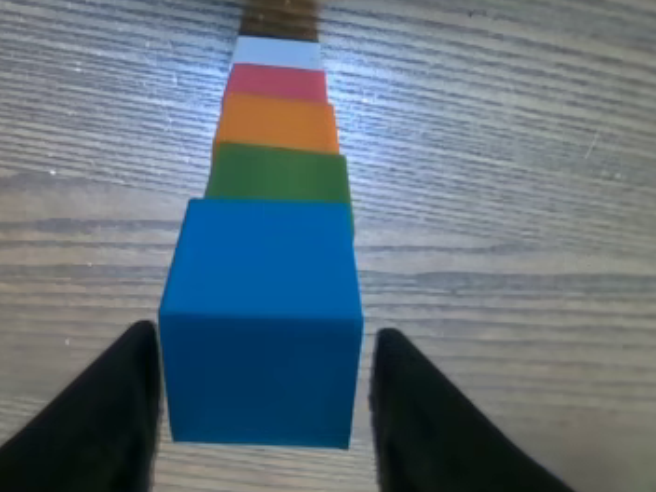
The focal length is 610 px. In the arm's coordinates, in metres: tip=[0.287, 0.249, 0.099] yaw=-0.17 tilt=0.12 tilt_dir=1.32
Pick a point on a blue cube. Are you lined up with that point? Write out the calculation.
Blue cube: pixel (263, 278)
Spot straight below the gripper: (268, 352)
Error right in the picture ≈ 0.001 m
Error up in the picture ≈ 0.018 m
Picture right, in the arm's axes = (cos(yaw), sin(yaw)) = (cos(-0.17), sin(-0.17)) = (0.986, -0.169)
Picture up, in the arm's axes = (-sin(yaw), cos(yaw)) = (0.169, 0.986)
Move = error right × picture right + error up × picture up = 0.001 × (0.986, -0.169) + 0.018 × (0.169, 0.986) = (0.004, 0.018) m
Target = tip + move = (0.287, 0.249) + (0.004, 0.018) = (0.291, 0.267) m
Length of the move = √(0.004² + 0.018²) = 0.018 m
Lined up (within 0.02 m)? 0.018 < 0.02, so yes
